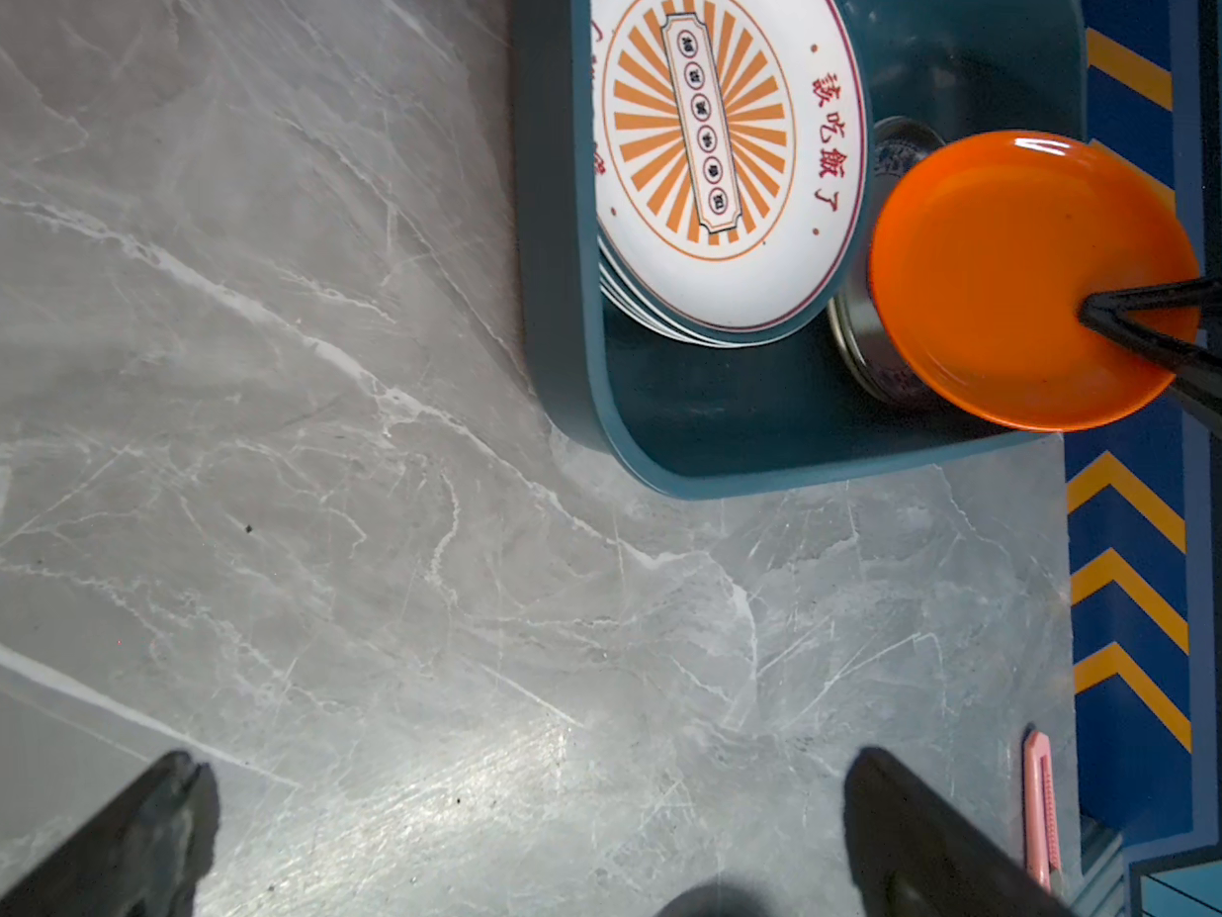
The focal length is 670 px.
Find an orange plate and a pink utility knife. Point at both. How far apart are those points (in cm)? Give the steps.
Orange plate: pixel (1021, 221), depth ~ 34.8 cm
Pink utility knife: pixel (1041, 806), depth ~ 51.8 cm
Difference in the image plane ~ 40.7 cm
Depth difference = 51.8 - 34.8 = 17.0 cm
Total distance = sqrt(difference in the image plane**2 + depth difference**2) = sqrt(40.7**2 + 17.0**2) = 44.1 cm
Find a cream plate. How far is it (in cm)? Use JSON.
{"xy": [725, 81], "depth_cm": 29.8}
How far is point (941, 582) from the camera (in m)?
0.45
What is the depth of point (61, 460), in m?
0.20
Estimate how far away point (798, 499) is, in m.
0.38
